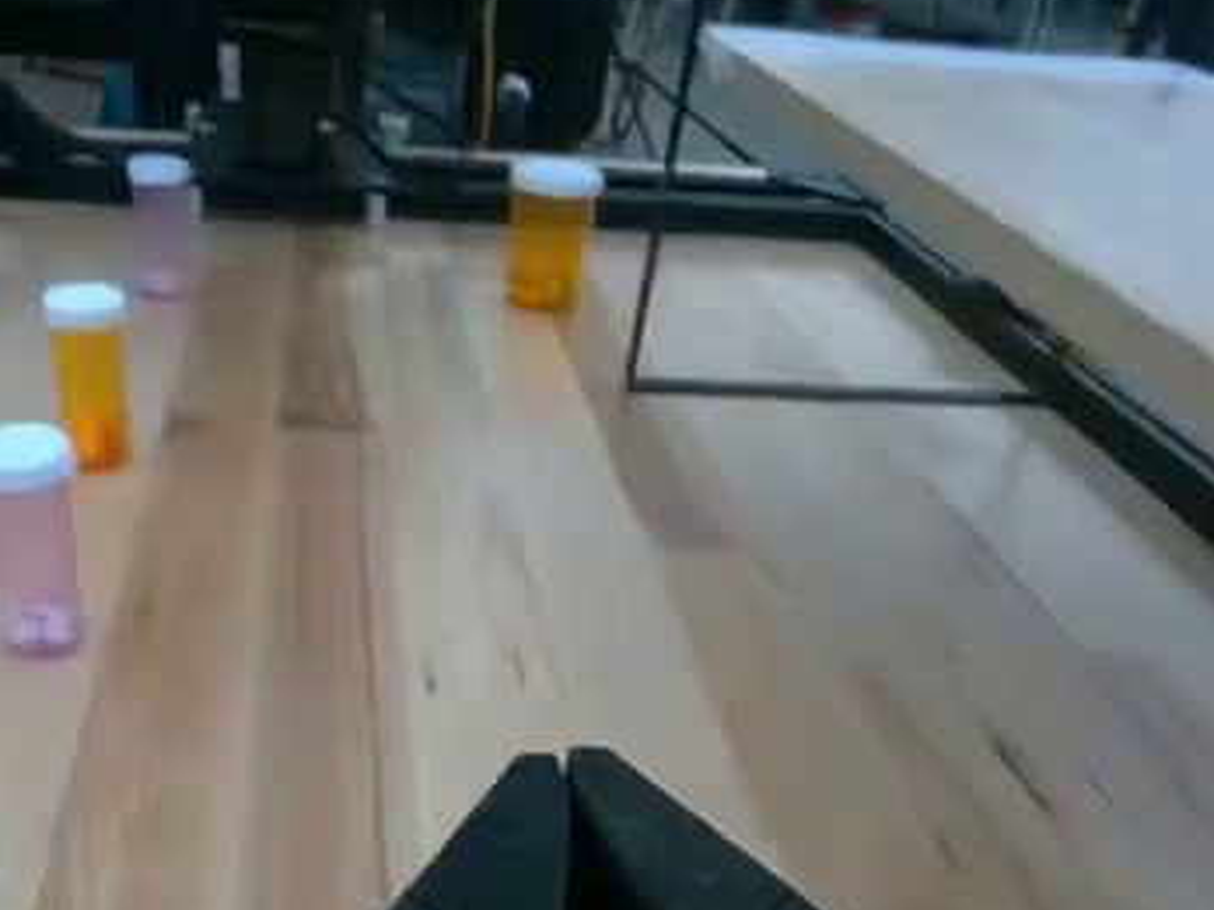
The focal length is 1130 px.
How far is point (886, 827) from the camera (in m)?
0.291
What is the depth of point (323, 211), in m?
0.675
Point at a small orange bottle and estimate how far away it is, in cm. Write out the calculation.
Position in the image: (85, 306)
Opposite edges: (85, 284), (89, 469)
Size in the image = √((89 − 85)² + (469 − 284)²) = 185 px
Real size ≈ 6.5 cm
Distance from the camera = focal length × real size / size in the image = 1130 × 6.5 / 185 = 39.7 cm
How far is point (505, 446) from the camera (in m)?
0.451
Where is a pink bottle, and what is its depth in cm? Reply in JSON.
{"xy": [15, 449], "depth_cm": 29.0}
